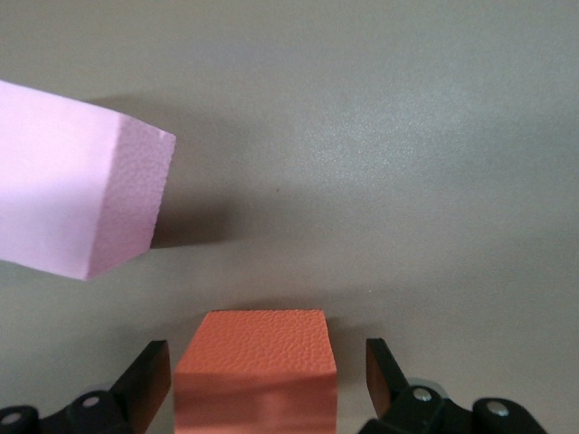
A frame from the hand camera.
1. If the photo were rotated 180 degrees, which side of the orange block seen at (256, 371) would the purple block seen at (85, 166) be on, right or left? Answer in JSON.
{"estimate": "right"}
2. For an arm entering from the right edge of the camera's view, which of the orange block seen at (256, 371) or the purple block seen at (85, 166) is first in line? Answer in JSON.
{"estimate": "the orange block"}
3. Which of the purple block seen at (85, 166) or the orange block seen at (256, 371) leaves more empty space between itself and the top of the image? Answer in JSON.
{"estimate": "the orange block"}
